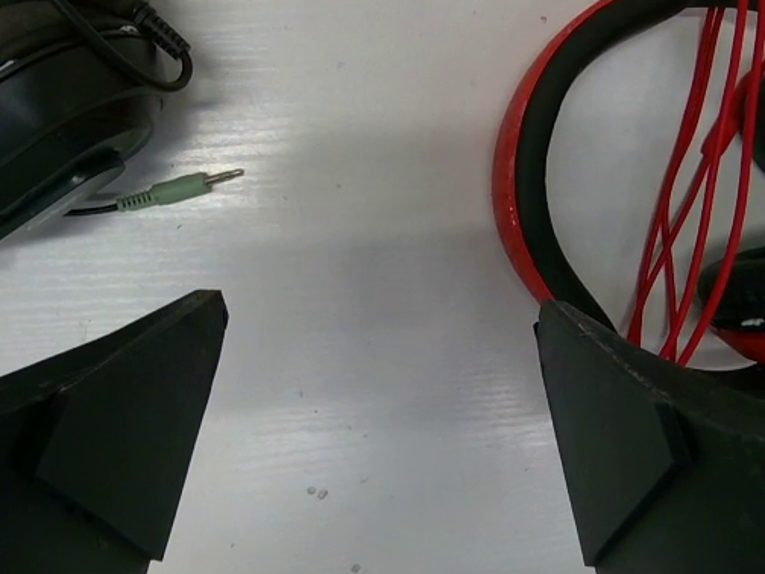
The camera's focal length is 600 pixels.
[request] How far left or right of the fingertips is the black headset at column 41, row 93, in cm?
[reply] left by 9.0
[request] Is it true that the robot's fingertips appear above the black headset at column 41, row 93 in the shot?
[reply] no
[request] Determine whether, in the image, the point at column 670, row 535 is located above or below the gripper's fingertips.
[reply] below
